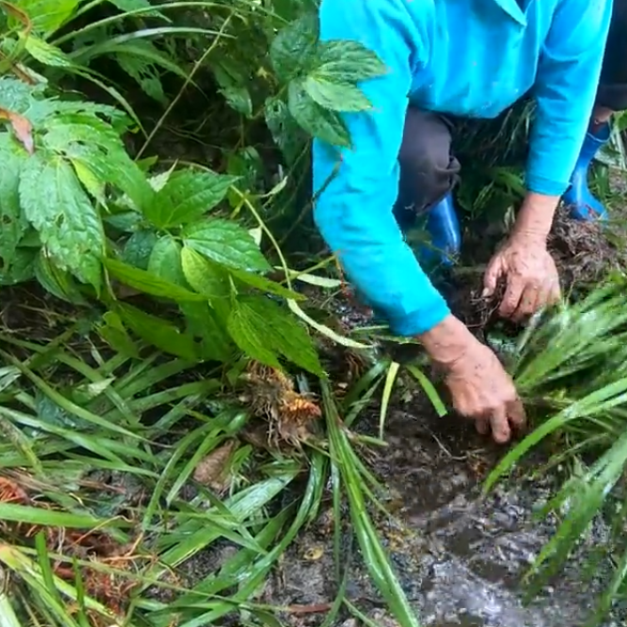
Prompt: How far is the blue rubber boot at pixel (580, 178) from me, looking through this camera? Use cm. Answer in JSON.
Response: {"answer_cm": 211.2}

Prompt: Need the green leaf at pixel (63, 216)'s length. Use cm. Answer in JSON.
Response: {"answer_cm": 16.3}

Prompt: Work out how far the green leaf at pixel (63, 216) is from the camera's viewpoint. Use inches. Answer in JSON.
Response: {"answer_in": 55.5}

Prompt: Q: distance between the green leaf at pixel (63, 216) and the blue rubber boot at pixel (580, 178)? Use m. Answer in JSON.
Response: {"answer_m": 0.996}

